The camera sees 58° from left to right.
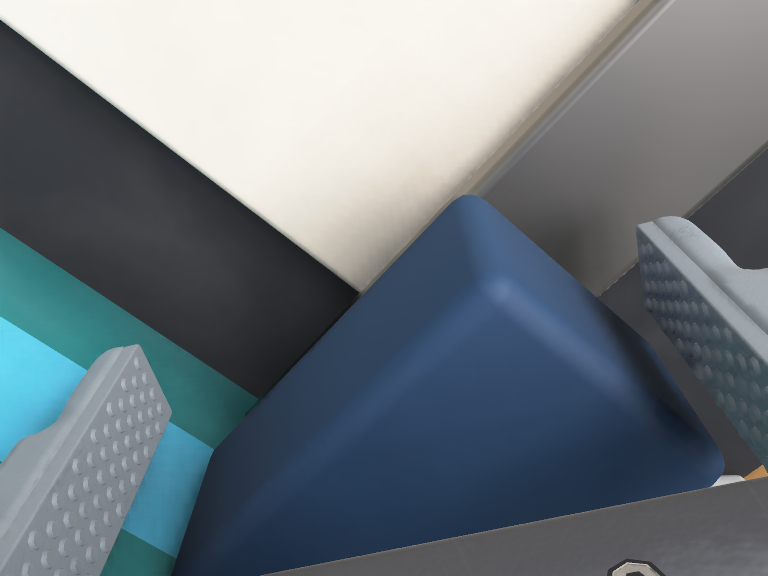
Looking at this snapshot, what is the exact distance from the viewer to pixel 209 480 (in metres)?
0.156

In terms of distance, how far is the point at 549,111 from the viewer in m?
0.155

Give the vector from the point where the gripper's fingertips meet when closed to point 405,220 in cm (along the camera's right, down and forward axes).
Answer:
(0.4, -2.5, 2.5)

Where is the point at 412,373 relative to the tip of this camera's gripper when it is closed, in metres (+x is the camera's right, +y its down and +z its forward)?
(0.004, 0.006, -0.041)

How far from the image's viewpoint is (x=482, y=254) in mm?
114

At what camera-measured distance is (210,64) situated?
16.0 centimetres

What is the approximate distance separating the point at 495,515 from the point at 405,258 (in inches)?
2.08

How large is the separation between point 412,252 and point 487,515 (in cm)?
5.3

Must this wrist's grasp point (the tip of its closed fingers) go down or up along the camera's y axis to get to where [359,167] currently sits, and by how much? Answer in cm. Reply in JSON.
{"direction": "up", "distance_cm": 3.8}

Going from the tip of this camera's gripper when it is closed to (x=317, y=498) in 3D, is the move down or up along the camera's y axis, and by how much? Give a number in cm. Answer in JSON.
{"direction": "down", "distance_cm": 3.0}

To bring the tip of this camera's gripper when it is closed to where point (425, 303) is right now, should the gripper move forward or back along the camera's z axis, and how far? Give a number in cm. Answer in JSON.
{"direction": "back", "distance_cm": 3.5}

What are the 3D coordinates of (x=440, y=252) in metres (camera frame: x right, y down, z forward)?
(0.010, -0.007, 0.128)

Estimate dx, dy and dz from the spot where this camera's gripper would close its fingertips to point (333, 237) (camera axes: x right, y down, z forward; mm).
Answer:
(-14, -21, 27)

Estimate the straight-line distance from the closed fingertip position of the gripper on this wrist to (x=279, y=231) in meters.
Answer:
0.046

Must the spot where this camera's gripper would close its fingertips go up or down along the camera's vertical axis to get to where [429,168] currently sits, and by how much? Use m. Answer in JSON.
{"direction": "up", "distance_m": 0.038}

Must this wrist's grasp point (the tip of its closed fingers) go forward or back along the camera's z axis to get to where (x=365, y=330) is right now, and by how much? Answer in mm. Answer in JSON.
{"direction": "back", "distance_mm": 18}

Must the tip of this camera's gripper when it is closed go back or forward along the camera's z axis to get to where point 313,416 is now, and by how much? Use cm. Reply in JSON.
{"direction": "back", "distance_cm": 2.5}

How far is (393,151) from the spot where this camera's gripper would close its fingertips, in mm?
45

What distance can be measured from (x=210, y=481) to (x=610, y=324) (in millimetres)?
93

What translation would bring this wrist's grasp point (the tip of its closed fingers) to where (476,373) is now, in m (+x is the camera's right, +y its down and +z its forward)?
(0.014, 0.006, -0.041)
